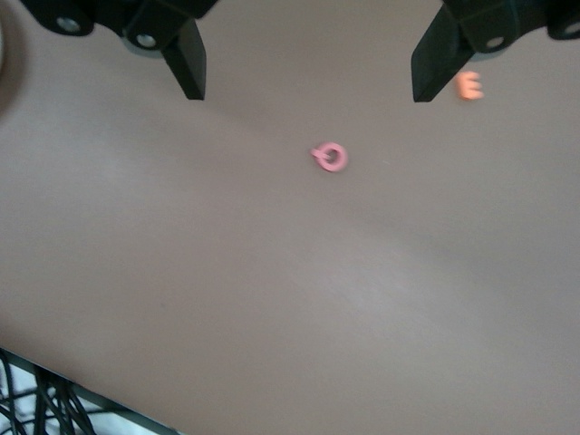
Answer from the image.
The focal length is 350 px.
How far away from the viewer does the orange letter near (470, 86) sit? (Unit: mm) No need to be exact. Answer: around 425 mm
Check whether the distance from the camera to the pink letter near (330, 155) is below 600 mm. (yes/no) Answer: yes
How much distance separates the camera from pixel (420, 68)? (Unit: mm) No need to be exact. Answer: around 142 mm
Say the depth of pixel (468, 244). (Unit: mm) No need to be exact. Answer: around 424 mm
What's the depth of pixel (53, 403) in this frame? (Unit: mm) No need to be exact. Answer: around 368 mm
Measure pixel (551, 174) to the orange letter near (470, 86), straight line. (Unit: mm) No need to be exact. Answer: around 150 mm
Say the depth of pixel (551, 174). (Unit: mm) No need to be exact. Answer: around 434 mm
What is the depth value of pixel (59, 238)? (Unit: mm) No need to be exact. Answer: around 391 mm
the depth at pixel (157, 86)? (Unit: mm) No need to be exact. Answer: around 404 mm
